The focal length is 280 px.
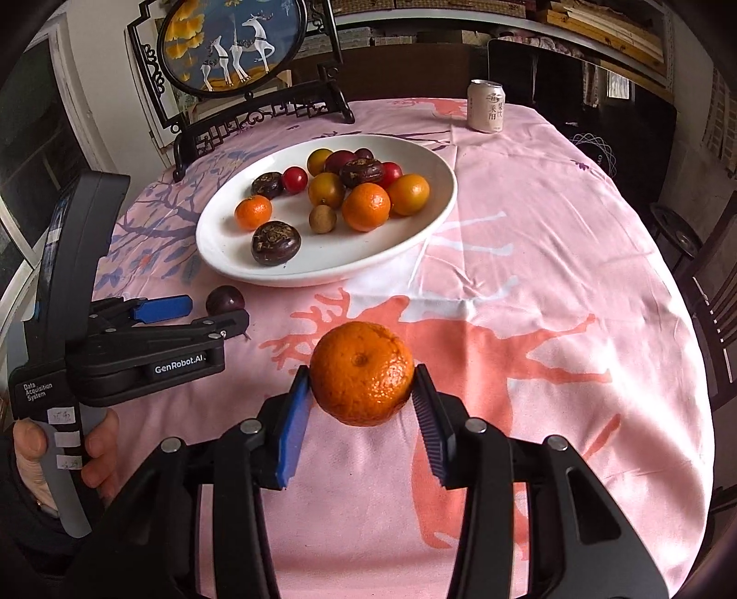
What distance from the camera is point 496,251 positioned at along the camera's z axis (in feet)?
0.686

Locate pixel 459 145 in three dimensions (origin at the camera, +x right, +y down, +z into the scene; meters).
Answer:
(0.133, -0.217, 0.337)

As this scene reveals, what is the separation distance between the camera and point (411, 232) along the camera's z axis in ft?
0.722

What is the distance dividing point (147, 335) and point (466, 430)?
133mm

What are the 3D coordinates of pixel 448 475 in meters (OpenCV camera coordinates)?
(0.022, 0.047, 0.063)

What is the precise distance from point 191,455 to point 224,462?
0.058 feet

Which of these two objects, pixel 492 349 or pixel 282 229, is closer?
pixel 492 349

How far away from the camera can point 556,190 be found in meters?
0.251

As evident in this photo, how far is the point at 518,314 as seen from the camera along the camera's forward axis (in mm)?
171

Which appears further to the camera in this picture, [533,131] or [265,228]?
[533,131]

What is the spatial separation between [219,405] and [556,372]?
21.4 centimetres

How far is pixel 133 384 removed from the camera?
91 mm

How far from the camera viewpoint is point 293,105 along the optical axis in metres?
0.482

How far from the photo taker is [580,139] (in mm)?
754

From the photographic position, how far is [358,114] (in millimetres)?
497

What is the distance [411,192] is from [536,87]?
2829 mm

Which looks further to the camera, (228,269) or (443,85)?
(443,85)
